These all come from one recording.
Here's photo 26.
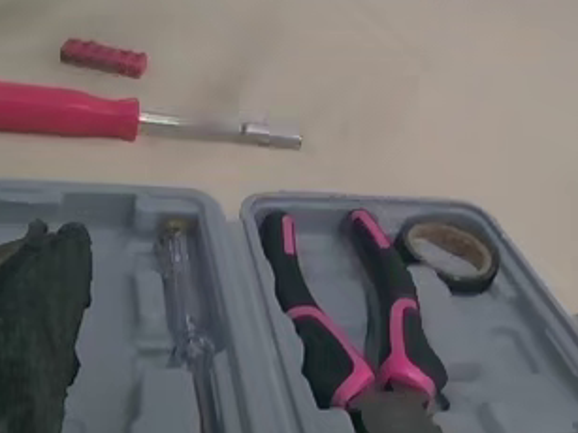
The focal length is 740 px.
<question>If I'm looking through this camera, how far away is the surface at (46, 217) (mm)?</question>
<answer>285</answer>
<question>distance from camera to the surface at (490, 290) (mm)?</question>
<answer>307</answer>
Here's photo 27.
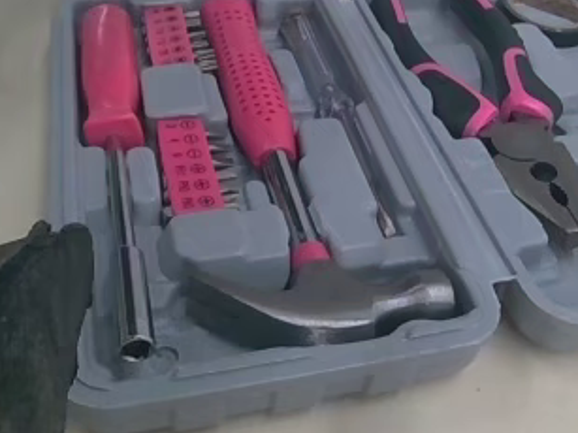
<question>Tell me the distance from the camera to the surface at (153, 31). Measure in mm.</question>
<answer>292</answer>
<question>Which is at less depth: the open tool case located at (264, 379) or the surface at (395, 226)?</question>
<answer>open tool case located at (264, 379)</answer>
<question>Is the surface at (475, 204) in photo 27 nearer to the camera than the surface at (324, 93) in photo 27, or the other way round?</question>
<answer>surface at (475, 204) in photo 27</answer>
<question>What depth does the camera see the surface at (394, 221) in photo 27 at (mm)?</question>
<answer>234</answer>
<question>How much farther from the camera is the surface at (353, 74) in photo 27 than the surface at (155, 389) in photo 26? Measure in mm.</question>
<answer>55</answer>
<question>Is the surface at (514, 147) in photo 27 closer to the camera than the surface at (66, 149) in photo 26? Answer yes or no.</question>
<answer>yes</answer>
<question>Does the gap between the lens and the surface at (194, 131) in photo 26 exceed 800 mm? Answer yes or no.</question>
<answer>no</answer>
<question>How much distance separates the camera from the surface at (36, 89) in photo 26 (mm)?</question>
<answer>351</answer>
